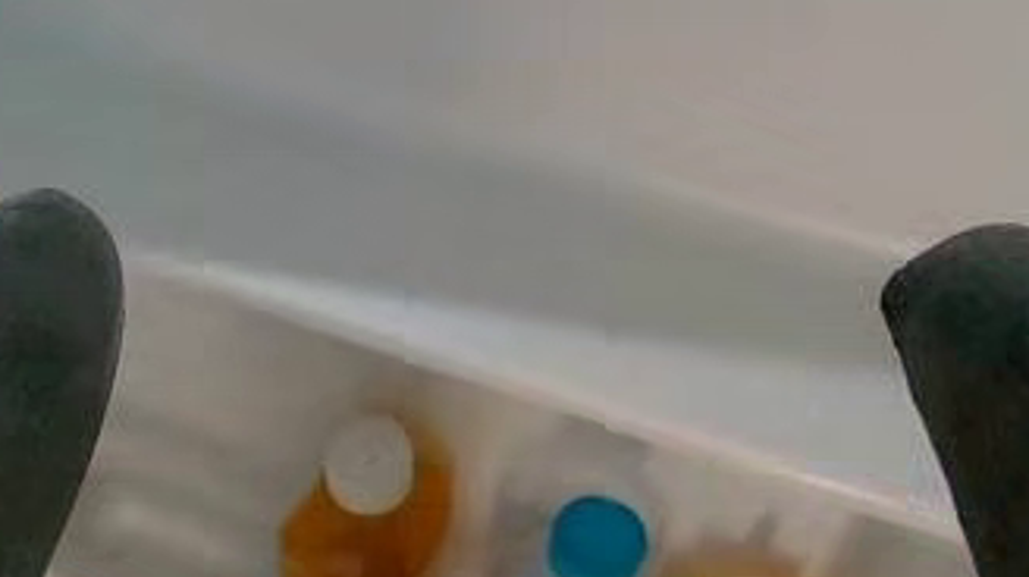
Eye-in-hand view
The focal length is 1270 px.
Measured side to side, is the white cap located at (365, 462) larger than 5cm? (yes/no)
No.
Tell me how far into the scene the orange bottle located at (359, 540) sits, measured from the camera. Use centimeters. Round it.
46cm.
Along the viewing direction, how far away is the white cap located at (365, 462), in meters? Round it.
0.45m.
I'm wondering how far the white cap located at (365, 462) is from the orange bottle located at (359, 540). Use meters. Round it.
0.03m.
